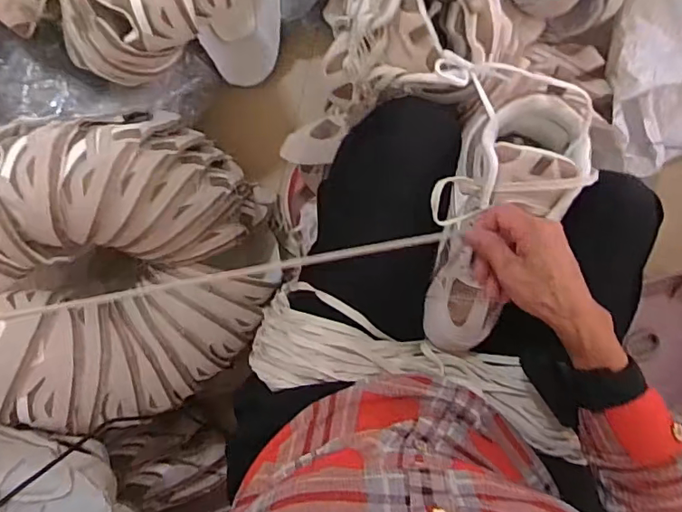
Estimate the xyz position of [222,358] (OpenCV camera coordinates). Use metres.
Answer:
(-0.165, 0.144, 0.731)

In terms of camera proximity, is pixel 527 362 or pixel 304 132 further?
pixel 304 132

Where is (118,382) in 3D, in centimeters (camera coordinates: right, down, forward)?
(-27.2, 15.4, 63.6)

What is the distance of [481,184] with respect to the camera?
18.15 inches

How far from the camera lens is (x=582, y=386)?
1.379 feet

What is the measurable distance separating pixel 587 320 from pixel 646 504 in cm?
14.2

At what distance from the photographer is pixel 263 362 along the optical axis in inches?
20.98

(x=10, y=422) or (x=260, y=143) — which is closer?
(x=10, y=422)

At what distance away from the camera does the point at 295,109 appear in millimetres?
906

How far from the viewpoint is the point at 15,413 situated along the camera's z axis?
0.578 m

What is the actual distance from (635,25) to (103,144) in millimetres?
814

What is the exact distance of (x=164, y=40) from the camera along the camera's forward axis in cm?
65.2

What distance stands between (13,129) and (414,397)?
21.63 inches

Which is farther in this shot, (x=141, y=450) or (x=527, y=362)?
(x=141, y=450)

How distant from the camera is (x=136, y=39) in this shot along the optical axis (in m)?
0.641

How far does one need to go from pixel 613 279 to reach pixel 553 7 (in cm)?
38.9

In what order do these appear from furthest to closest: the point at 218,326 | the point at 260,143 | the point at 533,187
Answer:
the point at 260,143 → the point at 218,326 → the point at 533,187

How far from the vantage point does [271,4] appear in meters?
0.826

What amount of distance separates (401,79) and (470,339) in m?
0.264

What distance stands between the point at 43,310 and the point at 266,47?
523 millimetres

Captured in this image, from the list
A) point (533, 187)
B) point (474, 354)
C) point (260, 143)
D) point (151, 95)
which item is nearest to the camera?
point (533, 187)

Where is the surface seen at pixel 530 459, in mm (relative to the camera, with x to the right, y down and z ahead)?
(175, 188, 482)

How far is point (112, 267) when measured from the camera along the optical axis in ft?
3.100
